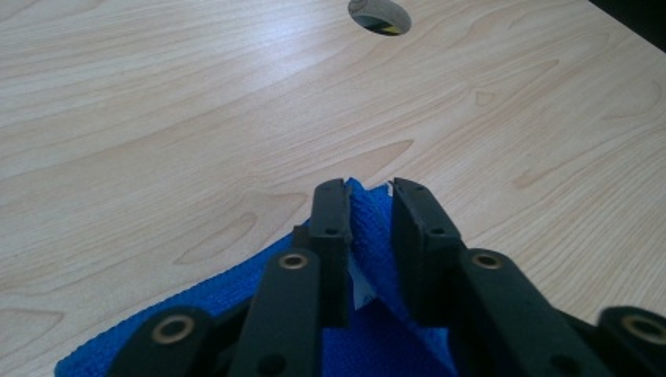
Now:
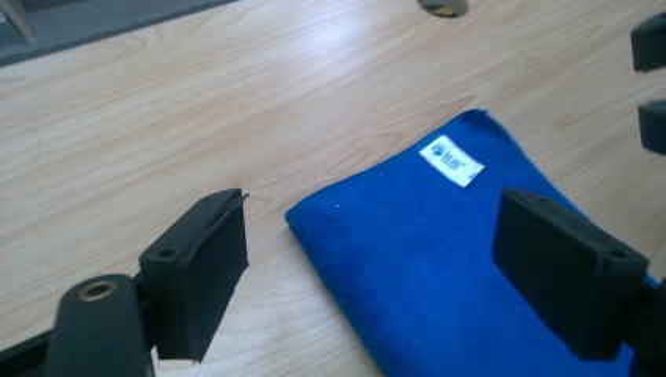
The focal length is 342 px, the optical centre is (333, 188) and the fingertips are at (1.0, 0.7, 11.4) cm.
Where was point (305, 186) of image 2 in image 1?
[136, 287]
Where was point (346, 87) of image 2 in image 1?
[235, 118]
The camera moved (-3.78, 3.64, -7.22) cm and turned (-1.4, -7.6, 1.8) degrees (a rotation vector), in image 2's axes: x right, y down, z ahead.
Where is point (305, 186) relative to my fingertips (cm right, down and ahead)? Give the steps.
In image 1: (136, 287)
Lens distortion: small
Corrected for the turn = (136, 287) rotated by (1.4, 7.6, -1.8) degrees = (196, 277)
Parallax in x = 196 − 305 = -109 px
Pixels from centre = 196 − 333 = -137 px
Depth = (focal length × move right − pixels from centre × move ahead) ÷ parallax = (342 × (-3.78) − (-137) × (-7.22)) ÷ (-109) = (-1292.76 − 989.14) ÷ (-109) = -2281.9 ÷ (-109) = 20.9 cm
Right of the camera = (x − centre x) × depth ÷ focal length = (305 − 333) × 20.9 ÷ 342 = -1.7 cm
Down from the camera = (y − centre y) × depth ÷ focal length = (186 − 188) × 20.9 ÷ 342 = -0.1 cm
Offset = (right, down, depth) − fingertips = (-1.7, -0.1, 20.9) − (1.0, 0.7, 11.4) = (-2.7, -0.8, 9.5) cm
Is that point where the fingertips would close? no
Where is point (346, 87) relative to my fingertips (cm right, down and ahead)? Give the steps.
In image 1: (235, 118)
Lens distortion: small
Corrected for the turn = (235, 118) rotated by (1.4, 7.6, -1.8) degrees = (280, 114)
Parallax in x = 280 − 346 = -66 px
Pixels from centre = 280 − 333 = -53 px
Depth = (focal length × move right − pixels from centre × move ahead) ÷ parallax = (342 × (-3.78) − (-53) × (-7.22)) ÷ (-66) = (-1292.76 − 382.66) ÷ (-66) = -1675.42 ÷ (-66) = 25.4 cm
Right of the camera = (x − centre x) × depth ÷ focal length = (346 − 333) × 25.4 ÷ 342 = 1.0 cm
Down from the camera = (y − centre y) × depth ÷ focal length = (87 − 188) × 25.4 ÷ 342 = -7.5 cm
Offset = (right, down, depth) − fingertips = (1.0, -7.5, 25.4) − (1.0, 0.7, 11.4) = (0.0, -8.2, 14.0) cm
Is that point where the fingertips would close? no
